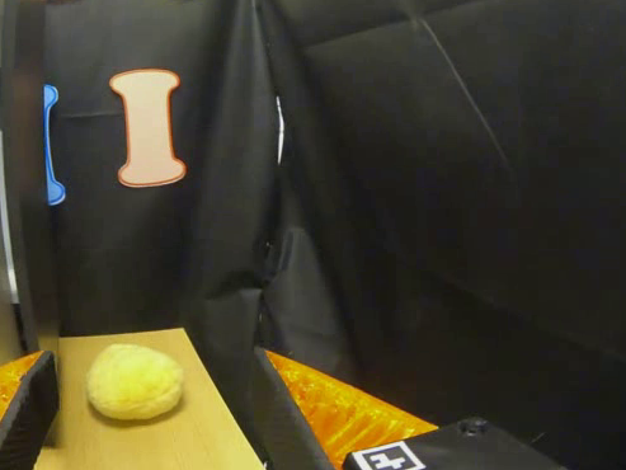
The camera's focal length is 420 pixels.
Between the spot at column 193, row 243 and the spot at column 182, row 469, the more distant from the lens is the spot at column 193, row 243.
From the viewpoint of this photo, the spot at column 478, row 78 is 38.8 cm away.
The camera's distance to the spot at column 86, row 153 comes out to 73.1 cm.
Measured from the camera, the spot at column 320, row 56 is 65.6 cm away.
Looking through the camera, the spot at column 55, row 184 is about 69.8 cm away.
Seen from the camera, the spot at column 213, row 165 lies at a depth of 91.2 cm.
